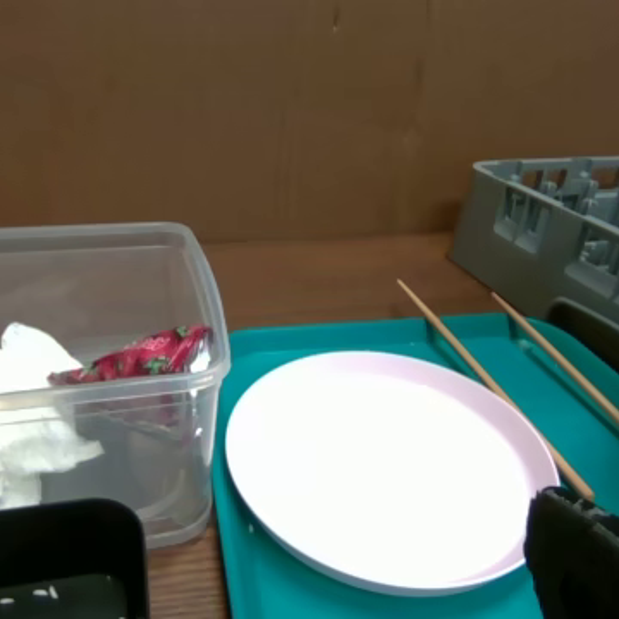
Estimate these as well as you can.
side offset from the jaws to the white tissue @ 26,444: Left by 0.101 meters
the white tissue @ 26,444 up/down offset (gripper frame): Down by 0.084 meters
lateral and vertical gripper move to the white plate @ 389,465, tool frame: Right by 0.075 meters, down by 0.156 meters
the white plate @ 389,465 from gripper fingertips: 0.255 meters
